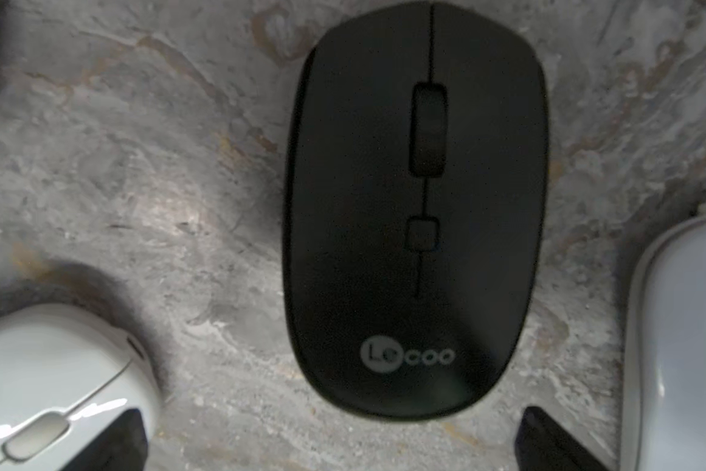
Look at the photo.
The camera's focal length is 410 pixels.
* **alignment offset from the tool axis to the black mouse at (x=416, y=184):** Right by 0.015 metres, then up by 0.054 metres.
* **the black mouse at (x=416, y=184) range from camera:** 0.081 metres.
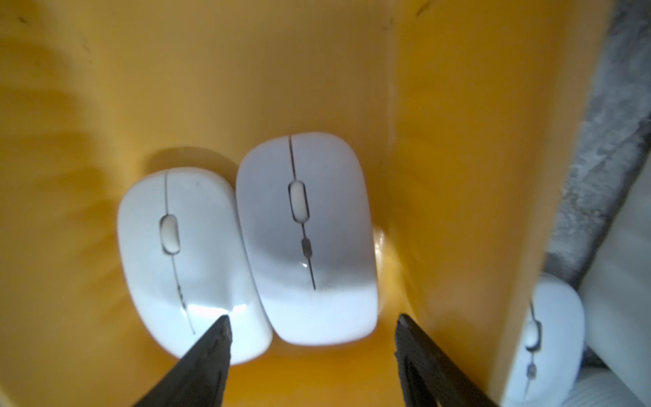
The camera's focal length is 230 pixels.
* **alignment offset from the tool axis to the mouse at (x=303, y=211):** Left by 0.005 metres, then up by 0.043 metres.
* **the mouse at (x=303, y=211) range from camera:** 0.091 metres.
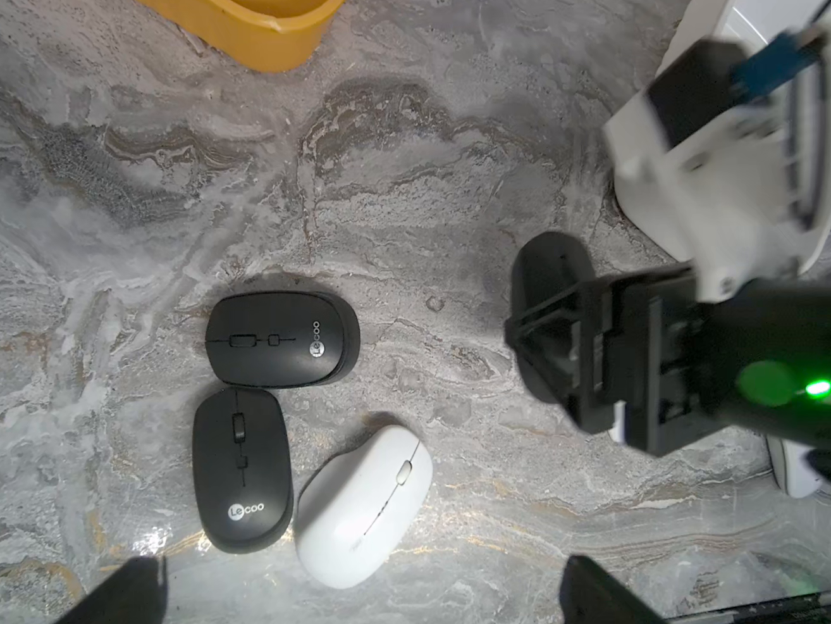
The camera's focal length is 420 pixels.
* **the black mouse at (x=281, y=337) range from camera:** 0.260 metres.
